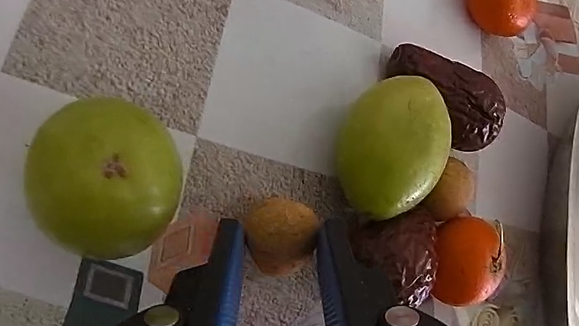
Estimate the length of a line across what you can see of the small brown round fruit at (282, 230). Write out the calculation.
True size ~ 2.3 cm
Edges: (274, 196), (293, 270)
Size in the image = sqrt((293 - 274)**2 + (270 - 196)**2) = 76 px
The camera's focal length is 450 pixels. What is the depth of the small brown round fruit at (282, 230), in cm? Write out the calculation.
Depth = focal length * true size / size in the image = 450 * 2.3 / 76 = 13.6 cm
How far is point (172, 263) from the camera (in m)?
0.126
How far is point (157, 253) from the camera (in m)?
0.126
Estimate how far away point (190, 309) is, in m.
0.084
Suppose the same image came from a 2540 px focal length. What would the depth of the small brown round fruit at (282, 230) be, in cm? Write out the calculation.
Depth = focal length * true size / size in the image = 2540 * 2.3 / 76 = 76.9 cm
